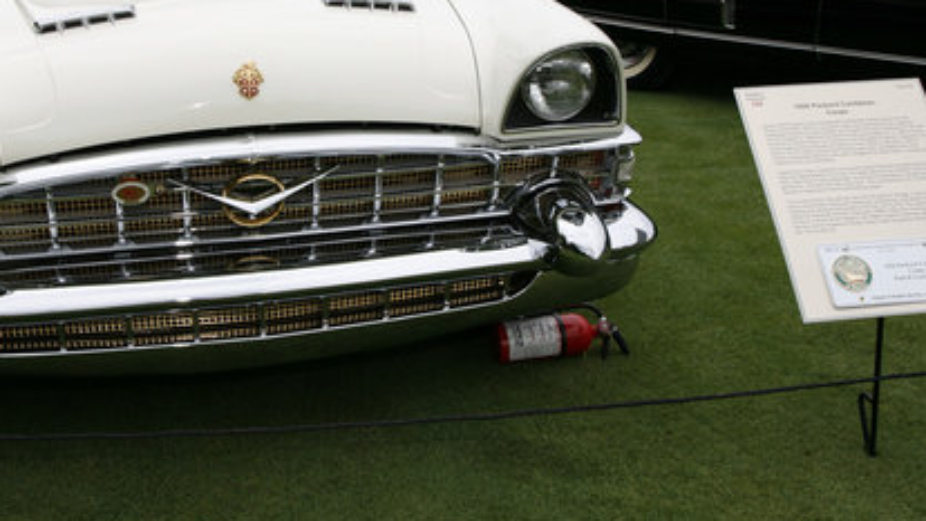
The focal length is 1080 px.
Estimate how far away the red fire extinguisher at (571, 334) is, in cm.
299.6
